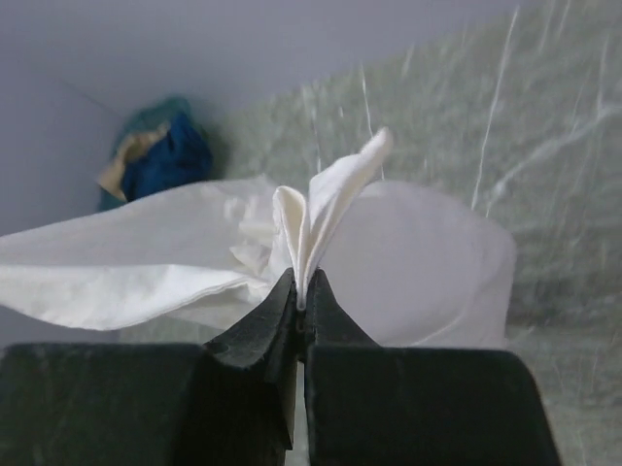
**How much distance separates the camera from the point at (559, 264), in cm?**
41.4 centimeters

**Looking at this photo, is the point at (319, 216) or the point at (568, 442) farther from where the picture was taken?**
The point at (568, 442)

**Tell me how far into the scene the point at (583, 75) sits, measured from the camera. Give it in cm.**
46.0 centimeters

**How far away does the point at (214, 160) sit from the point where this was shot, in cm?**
79.9 centimeters

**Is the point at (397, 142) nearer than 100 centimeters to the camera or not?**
Yes

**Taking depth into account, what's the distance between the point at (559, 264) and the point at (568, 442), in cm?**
17.6 centimeters

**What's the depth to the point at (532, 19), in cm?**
51.6 centimeters

